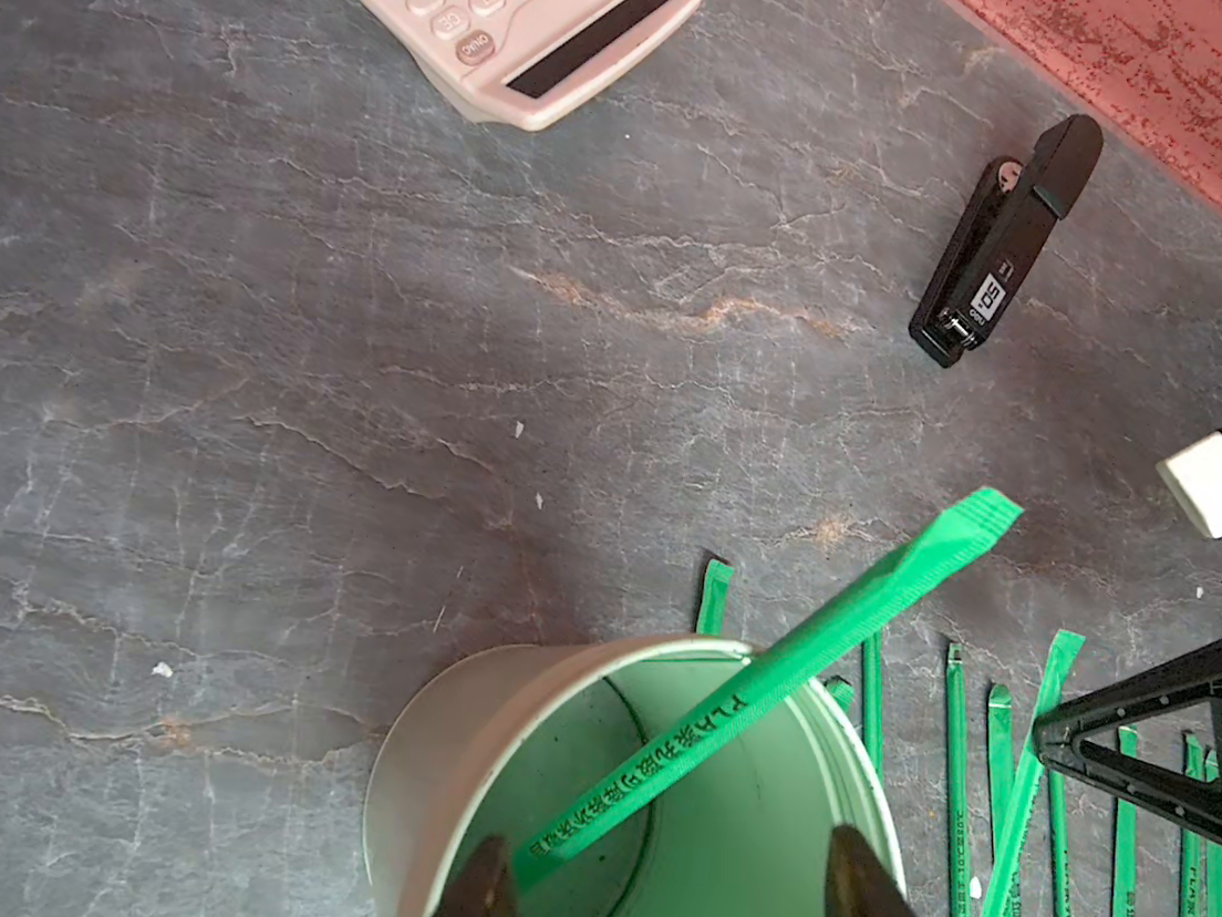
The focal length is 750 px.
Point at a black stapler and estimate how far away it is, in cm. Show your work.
Pixel: (1006, 246)
Opposite edges: (925, 351), (1075, 114)
Apparent size = √((1075 − 925)² + (351 − 114)²) = 280 px
True size ≈ 15.1 cm
Depth = focal length × true size ÷ apparent size = 750 × 15.1 ÷ 280 = 40.4 cm
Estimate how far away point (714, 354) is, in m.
0.356
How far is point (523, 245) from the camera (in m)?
0.328
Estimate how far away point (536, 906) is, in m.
0.270
